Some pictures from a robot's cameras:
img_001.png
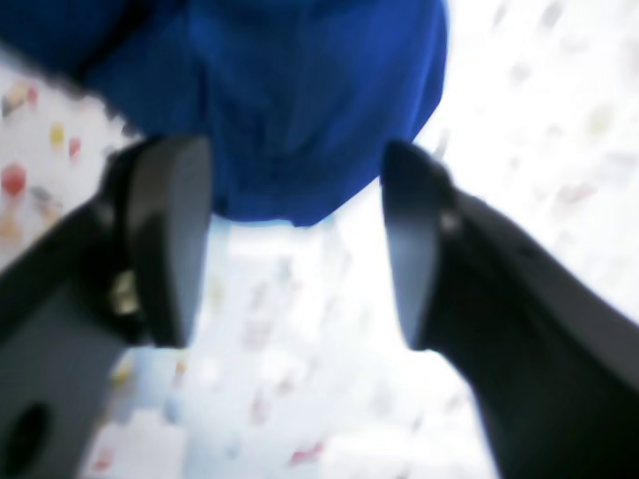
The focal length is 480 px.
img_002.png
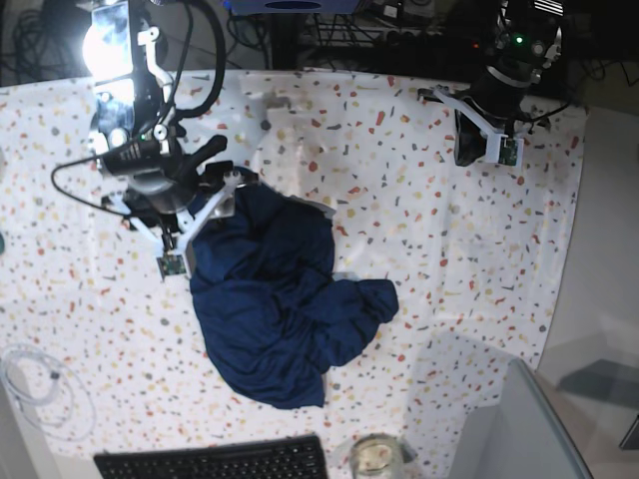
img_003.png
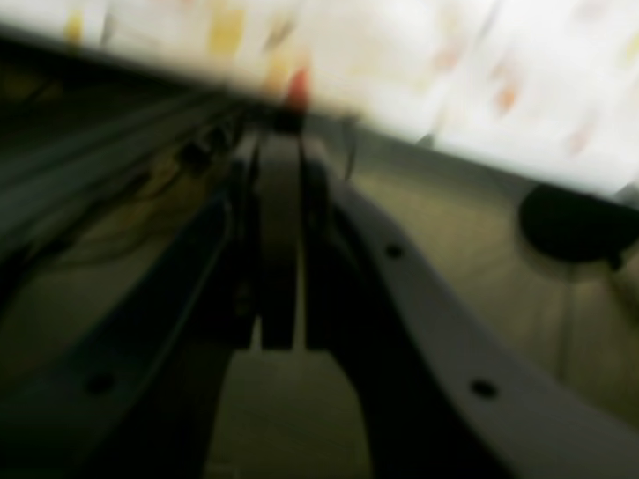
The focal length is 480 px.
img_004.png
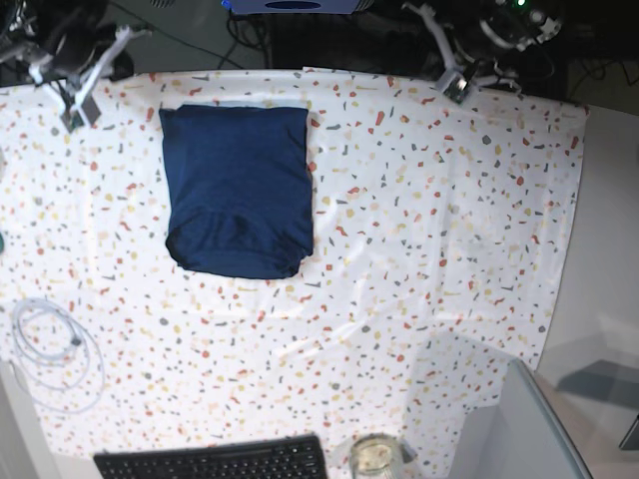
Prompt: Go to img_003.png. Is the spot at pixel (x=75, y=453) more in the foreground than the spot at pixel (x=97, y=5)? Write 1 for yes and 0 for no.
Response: 1

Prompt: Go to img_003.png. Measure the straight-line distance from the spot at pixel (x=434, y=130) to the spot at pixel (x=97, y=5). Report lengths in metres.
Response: 0.137

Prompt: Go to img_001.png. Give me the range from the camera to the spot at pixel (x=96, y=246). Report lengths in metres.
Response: 0.080

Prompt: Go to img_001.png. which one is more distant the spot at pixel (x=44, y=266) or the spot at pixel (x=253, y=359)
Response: spot at pixel (x=253, y=359)

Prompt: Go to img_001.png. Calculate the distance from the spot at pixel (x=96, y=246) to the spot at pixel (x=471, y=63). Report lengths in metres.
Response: 0.178

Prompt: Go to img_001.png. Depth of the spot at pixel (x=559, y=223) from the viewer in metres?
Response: 0.221

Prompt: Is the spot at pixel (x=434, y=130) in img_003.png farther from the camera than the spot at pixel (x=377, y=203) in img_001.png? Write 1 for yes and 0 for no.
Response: 0

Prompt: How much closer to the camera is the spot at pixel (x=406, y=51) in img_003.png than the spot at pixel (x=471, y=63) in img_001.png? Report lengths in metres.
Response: 0.034

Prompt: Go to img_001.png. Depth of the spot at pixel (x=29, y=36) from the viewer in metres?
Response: 0.190

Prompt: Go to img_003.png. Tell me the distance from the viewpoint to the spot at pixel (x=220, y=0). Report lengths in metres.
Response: 0.170

